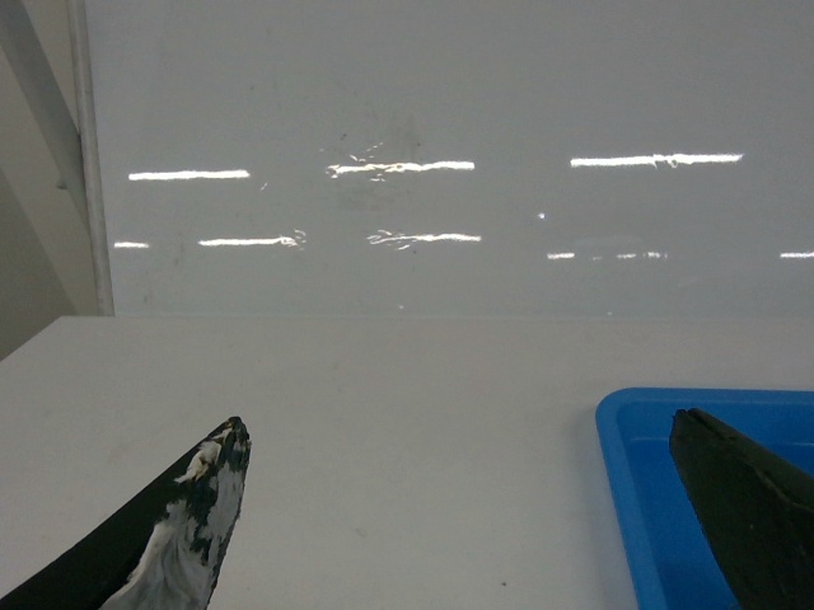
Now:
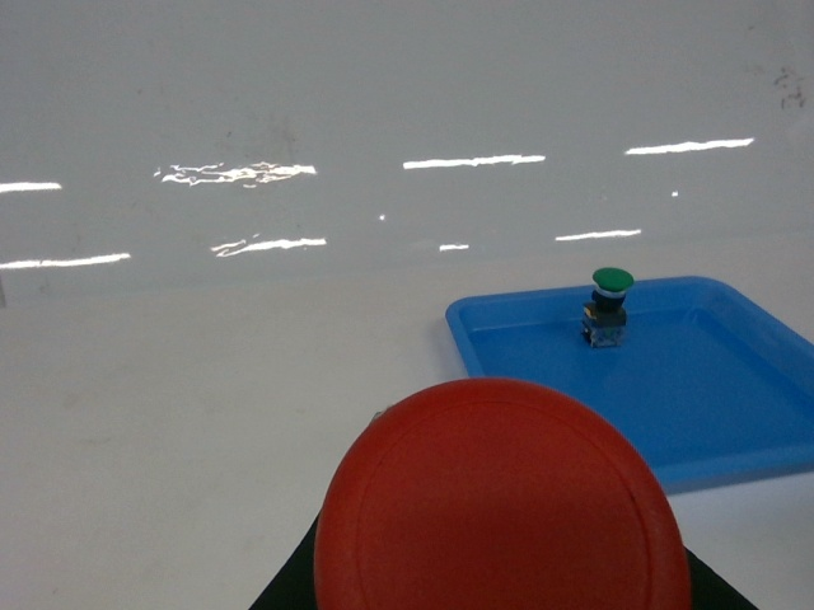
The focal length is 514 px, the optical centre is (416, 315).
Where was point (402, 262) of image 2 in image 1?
[544, 307]
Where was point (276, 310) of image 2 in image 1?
[372, 360]
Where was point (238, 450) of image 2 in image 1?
[268, 581]
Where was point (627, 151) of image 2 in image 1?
out of view
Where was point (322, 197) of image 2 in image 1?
[448, 217]
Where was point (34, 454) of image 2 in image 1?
[54, 525]
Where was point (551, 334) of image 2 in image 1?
hidden
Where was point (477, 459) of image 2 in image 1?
moved
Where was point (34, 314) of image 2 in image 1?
[128, 330]
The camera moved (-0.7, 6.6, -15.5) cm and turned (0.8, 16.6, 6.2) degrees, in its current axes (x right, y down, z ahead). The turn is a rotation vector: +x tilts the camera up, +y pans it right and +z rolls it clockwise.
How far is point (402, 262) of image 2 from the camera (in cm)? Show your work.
Match in image 1: (544, 307)
Lens distortion: small
Corrected for the turn = (544, 307) rotated by (-0.8, -16.6, -6.2) degrees = (392, 309)
Shift in y = 309 - 262 = 47 px
Pixels from centre = 309 - 315 = -6 px
Depth = (focal length × move down - pixels from centre × move ahead) / shift = (514 × 6.6 - (-6) × (-15.5)) / 47 = (3392.4 - 93) / 47 = 3299.4 / 47 = 70.2 cm
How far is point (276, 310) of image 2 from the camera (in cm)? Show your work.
Match in image 1: (372, 360)
Lens distortion: small
Corrected for the turn = (372, 360) rotated by (-0.8, -16.6, -6.2) degrees = (220, 384)
Shift in y = 384 - 310 = 74 px
Pixels from centre = 384 - 315 = 69 px
Depth = (focal length × move down - pixels from centre × move ahead) / shift = (514 × 6.6 - 69 × (-15.5)) / 74 = (3392.4 - (-1069.5)) / 74 = 4461.9 / 74 = 60.3 cm
